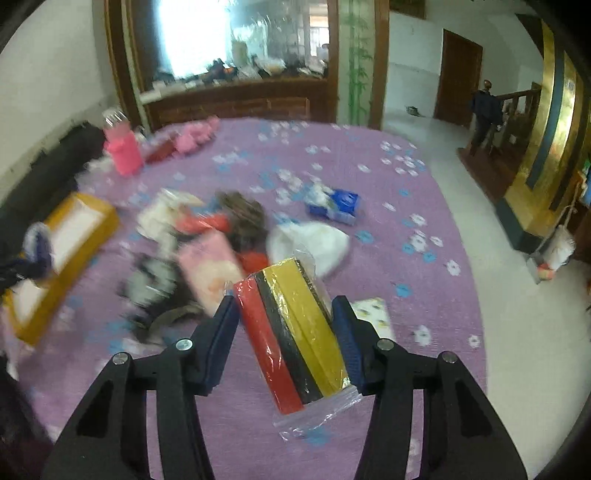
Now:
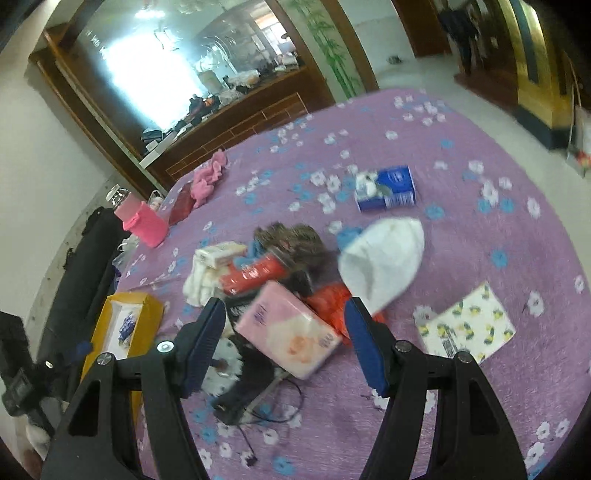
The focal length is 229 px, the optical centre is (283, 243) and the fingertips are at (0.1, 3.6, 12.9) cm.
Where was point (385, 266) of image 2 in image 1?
[302, 251]
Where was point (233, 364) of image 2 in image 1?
[161, 282]
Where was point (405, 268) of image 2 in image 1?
[317, 261]
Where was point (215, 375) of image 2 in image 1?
[142, 286]
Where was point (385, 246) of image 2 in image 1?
[310, 239]
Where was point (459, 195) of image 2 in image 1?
[391, 233]
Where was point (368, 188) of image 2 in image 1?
[319, 197]
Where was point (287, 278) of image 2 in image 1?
[230, 235]
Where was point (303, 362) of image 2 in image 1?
[216, 301]
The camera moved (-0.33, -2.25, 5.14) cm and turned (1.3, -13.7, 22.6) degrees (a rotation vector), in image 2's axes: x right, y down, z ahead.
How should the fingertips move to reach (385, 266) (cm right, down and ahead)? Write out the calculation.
Same point in image 1: (302, 251)
Lens distortion: small
With the camera's turn undone = (302, 251) rotated by (-1.3, 13.7, -22.6) degrees = (361, 237)
Shift in y = 237 - 266 = -29 px
Pixels from centre = 237 - 243 = -6 px
Depth = (focal length * move down - pixels from centre * move ahead) / shift = (229 * (-2.25) - (-6) * 5.14) / (-29) = (-515.25 - (-30.84)) / (-29) = -484.41 / (-29) = 16.7 cm
Right of the camera ≈ 8.0 cm
Down from the camera ≈ 1.9 cm
Offset = (right, down, depth) - fingertips = (8.0, 1.9, 16.7) - (0.1, 3.6, 12.9) = (7.9, -1.7, 3.8) cm
Would closing now pinch that exact spot? no
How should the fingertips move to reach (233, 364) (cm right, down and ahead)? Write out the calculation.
Same point in image 1: (161, 282)
Lens distortion: too large to triangulate
Estimated depth ≈ 16.2 cm
Right of the camera ≈ -4.0 cm
Down from the camera ≈ 9.8 cm
Offset = (right, down, depth) - fingertips = (-4.0, 9.8, 16.2) - (0.1, 3.6, 12.9) = (-4.1, 6.2, 3.3) cm
Would closing now pinch that exact spot? no
